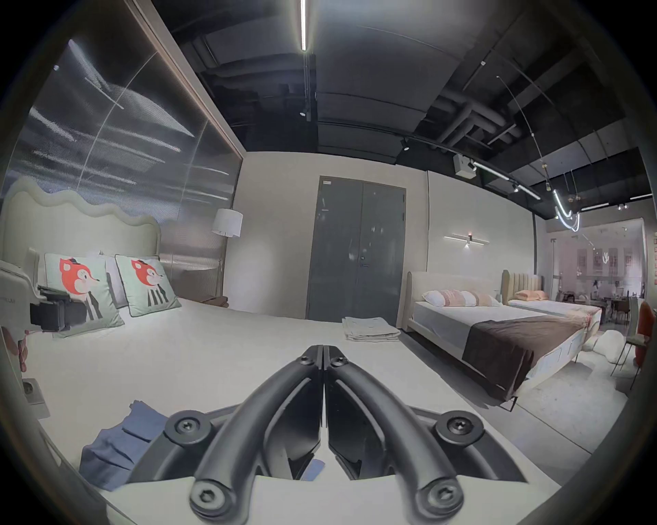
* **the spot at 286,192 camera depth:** 2892 mm
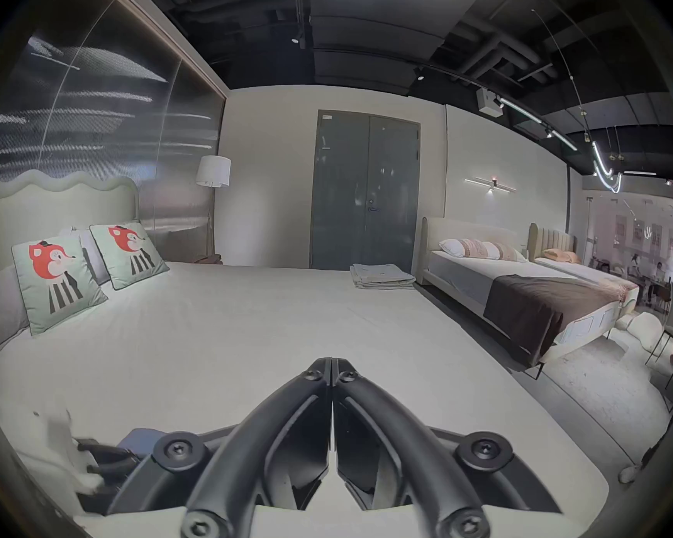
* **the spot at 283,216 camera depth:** 2761 mm
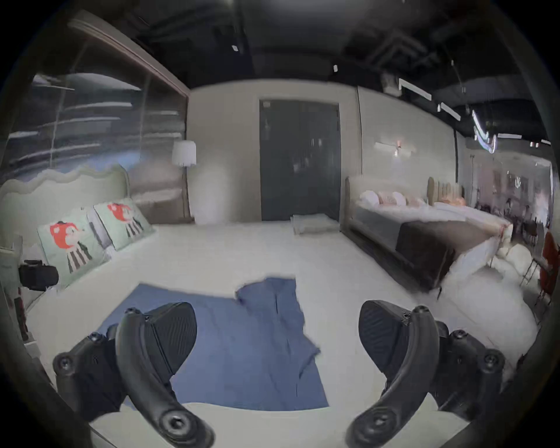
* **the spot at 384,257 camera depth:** 1737 mm
